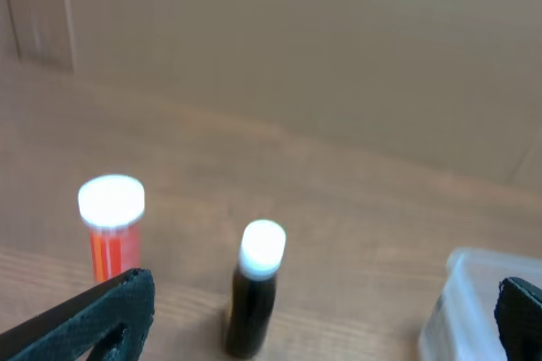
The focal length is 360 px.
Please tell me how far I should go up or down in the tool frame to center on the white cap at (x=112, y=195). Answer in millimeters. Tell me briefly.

You'd move 40 mm down.

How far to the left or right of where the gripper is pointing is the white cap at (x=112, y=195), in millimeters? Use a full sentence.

Measured sideways from the fingers, the position of the white cap at (x=112, y=195) is 126 mm to the left.

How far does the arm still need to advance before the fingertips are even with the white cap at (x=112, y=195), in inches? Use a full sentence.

Ignoring sideways offset, the white cap at (x=112, y=195) is ahead of the fingertips along the gripper's pointing direction by 4.4 in.

